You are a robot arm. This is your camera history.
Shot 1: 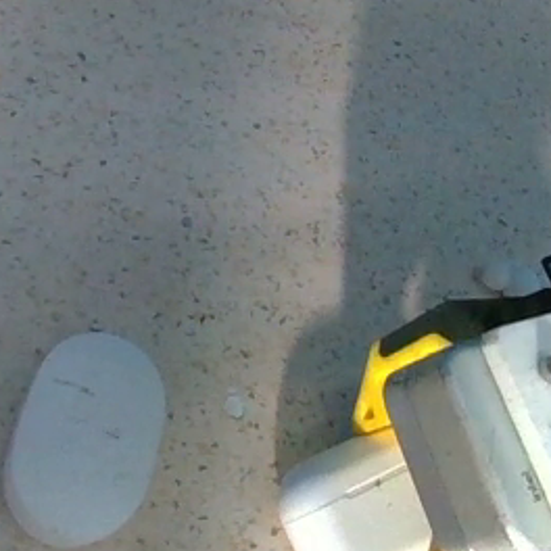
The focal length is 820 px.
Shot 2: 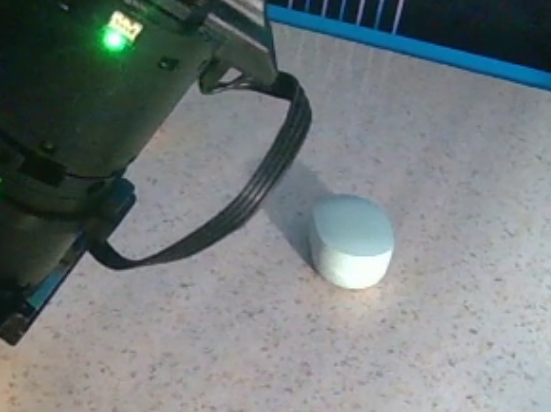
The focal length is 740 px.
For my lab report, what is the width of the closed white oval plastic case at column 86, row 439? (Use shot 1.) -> Best guess: 42 millimeters.
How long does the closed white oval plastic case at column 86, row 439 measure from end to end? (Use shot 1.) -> I'd guess 60 millimeters.
